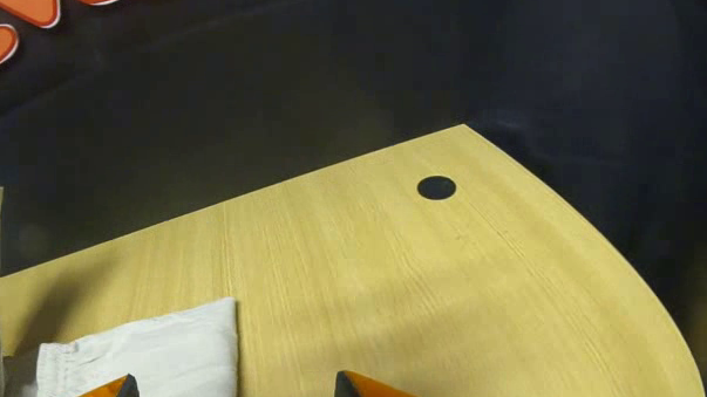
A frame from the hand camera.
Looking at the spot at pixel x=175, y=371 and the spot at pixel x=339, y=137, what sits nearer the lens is the spot at pixel x=175, y=371.
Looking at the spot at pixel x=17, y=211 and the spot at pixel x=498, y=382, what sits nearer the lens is the spot at pixel x=498, y=382.
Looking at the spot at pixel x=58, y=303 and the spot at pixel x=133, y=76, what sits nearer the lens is the spot at pixel x=133, y=76.
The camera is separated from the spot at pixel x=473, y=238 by 43.8 centimetres.
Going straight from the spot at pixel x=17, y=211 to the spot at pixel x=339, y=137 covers 56.7 centimetres.
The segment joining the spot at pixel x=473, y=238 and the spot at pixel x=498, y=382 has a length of 19.6 centimetres.
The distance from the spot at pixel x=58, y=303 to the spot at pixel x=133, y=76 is 44.8 centimetres.
